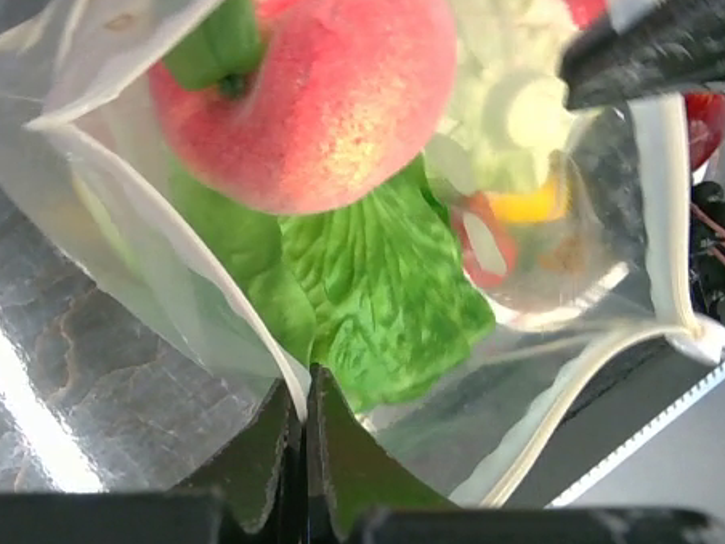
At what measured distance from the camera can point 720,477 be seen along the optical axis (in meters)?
0.608

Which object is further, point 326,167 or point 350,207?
point 350,207

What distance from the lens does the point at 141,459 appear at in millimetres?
366

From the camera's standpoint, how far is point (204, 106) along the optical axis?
14.7 centimetres

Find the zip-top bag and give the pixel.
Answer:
(109, 220)

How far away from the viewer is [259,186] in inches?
5.73

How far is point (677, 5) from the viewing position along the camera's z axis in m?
0.138

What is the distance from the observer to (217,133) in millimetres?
146

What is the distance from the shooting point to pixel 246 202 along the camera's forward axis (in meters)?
0.154

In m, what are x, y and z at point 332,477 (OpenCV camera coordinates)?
(-0.004, 0.028, 0.084)

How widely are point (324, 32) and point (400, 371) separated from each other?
10.5 centimetres

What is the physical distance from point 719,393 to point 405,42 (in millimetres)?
585

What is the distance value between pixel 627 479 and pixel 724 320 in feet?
0.552

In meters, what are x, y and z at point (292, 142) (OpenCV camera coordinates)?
(-0.015, -0.028, 0.136)

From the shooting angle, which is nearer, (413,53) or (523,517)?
(523,517)

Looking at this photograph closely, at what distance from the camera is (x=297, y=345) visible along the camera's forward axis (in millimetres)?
181

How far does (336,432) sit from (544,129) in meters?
0.231

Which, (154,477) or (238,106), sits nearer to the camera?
(238,106)
